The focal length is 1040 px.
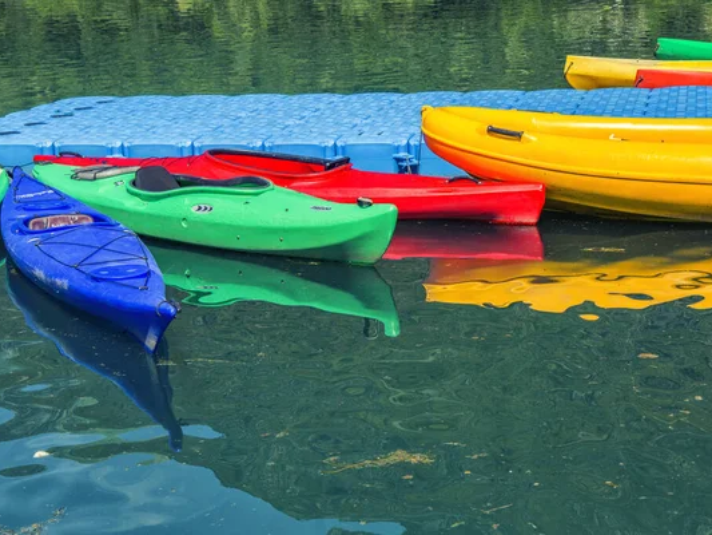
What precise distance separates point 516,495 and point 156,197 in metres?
4.64

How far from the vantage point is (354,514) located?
4.73 meters

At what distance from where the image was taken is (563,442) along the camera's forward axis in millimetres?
5244

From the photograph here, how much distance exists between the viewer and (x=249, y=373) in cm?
615

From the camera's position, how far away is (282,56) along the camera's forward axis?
20.0 meters

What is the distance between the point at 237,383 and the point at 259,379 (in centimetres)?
14

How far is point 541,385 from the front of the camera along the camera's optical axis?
5842mm

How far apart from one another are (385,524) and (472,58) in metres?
15.4

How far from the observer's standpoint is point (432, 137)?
9.12m

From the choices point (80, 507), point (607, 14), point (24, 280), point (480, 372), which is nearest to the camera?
point (80, 507)

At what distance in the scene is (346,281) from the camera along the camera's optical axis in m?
7.64

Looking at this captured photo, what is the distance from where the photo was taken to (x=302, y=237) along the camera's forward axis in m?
7.86

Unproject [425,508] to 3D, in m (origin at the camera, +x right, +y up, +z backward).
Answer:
(0.32, -1.10, -4.73)

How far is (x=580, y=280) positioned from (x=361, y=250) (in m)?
1.61

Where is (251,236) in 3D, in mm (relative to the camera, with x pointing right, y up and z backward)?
(-808, 243, -8072)

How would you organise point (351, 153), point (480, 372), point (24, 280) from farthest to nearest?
point (351, 153) > point (24, 280) > point (480, 372)

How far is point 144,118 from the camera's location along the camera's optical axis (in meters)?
11.4

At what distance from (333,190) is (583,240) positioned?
2.09 meters

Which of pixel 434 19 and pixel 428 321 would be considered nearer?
pixel 428 321

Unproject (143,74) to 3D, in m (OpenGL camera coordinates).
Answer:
(-3.83, 3.48, -18.77)

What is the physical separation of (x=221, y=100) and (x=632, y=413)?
26.3ft

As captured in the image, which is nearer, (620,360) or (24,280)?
(620,360)
